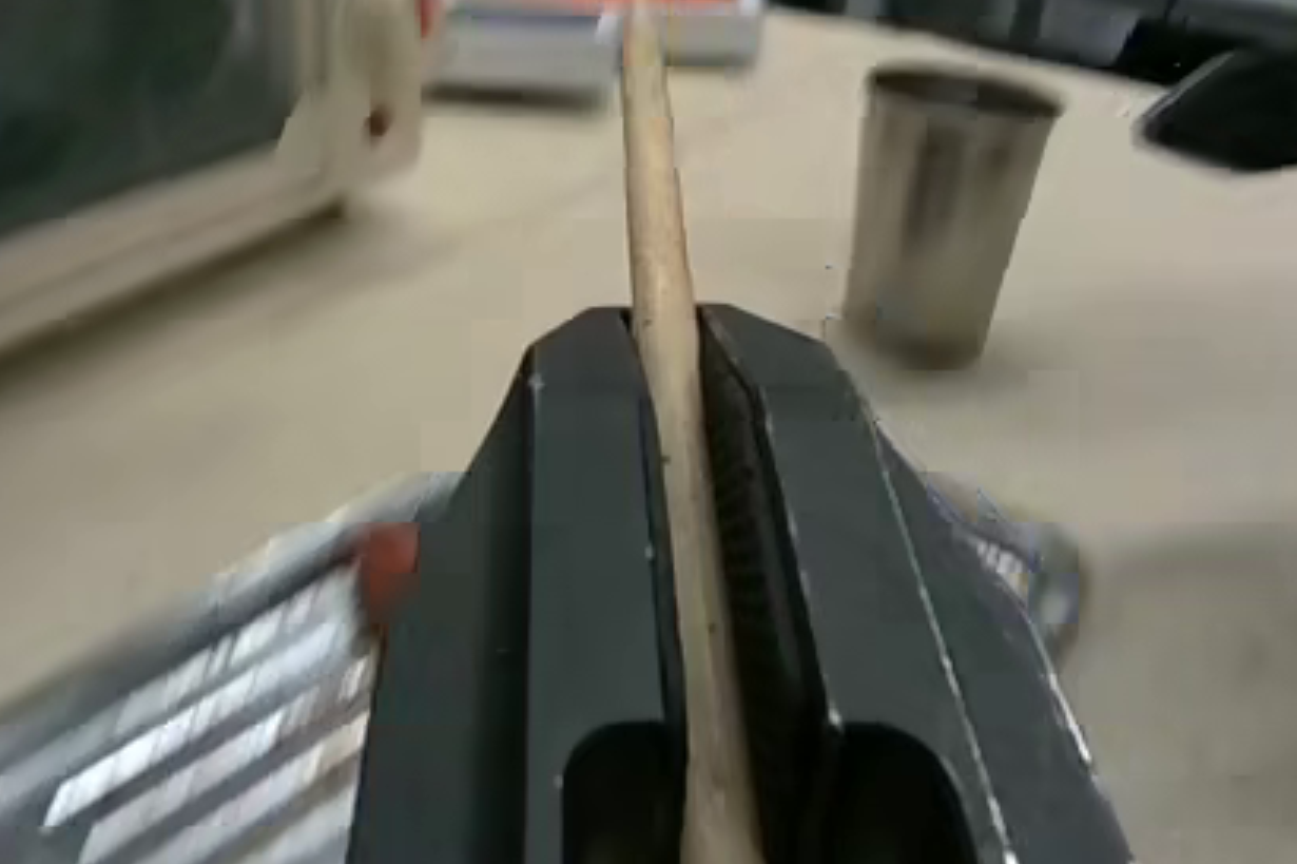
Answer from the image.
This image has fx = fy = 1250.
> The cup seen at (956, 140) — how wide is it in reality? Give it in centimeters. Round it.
In reality, the cup seen at (956, 140) is 5 centimeters wide.
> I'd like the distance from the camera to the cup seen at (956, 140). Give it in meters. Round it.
The cup seen at (956, 140) lies at roughly 0.38 meters from the camera.
